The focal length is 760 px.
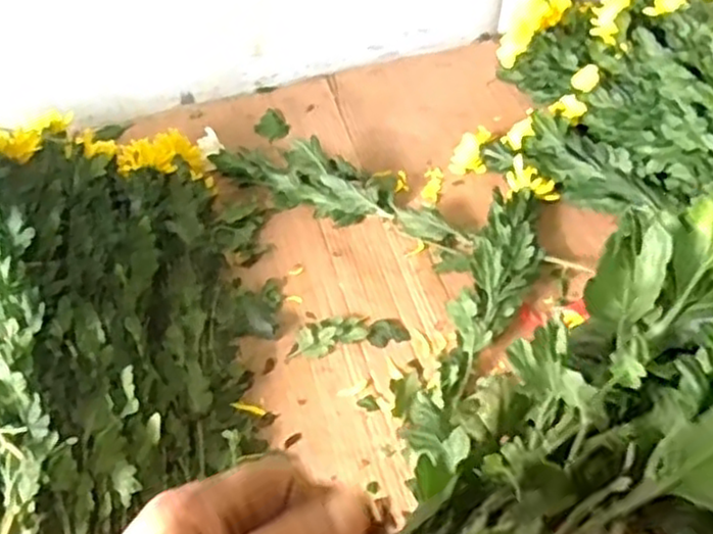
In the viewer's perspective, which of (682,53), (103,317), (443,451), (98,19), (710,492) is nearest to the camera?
(710,492)

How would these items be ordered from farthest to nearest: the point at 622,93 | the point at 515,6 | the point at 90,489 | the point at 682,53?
the point at 515,6 > the point at 622,93 > the point at 682,53 > the point at 90,489

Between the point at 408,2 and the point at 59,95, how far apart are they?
611 millimetres

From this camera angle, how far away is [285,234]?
110.6cm

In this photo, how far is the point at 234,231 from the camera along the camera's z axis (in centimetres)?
110.8

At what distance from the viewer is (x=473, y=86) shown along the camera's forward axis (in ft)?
4.317

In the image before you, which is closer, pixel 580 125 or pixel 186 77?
pixel 580 125

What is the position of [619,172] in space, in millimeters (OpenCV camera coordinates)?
(364, -132, 1056)

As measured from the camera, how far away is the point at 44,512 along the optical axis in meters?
0.730

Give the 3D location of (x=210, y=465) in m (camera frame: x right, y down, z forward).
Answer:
(-0.163, 0.222, 0.852)

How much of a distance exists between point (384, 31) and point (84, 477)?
0.918 metres

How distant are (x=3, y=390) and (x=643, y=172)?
33.20 inches

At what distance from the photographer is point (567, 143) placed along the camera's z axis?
109.7 centimetres

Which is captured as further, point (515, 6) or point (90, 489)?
point (515, 6)

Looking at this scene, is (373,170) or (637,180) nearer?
(637,180)

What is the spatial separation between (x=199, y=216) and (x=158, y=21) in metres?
0.394

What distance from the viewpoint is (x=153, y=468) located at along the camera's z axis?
0.810 m

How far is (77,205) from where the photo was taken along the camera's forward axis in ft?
3.102

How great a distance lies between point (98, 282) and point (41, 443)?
0.712 ft

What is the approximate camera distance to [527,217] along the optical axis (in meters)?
1.045

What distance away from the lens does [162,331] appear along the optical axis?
947 millimetres

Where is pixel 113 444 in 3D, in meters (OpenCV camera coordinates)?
(-0.250, 0.183, 0.785)

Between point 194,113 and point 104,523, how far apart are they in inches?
29.17
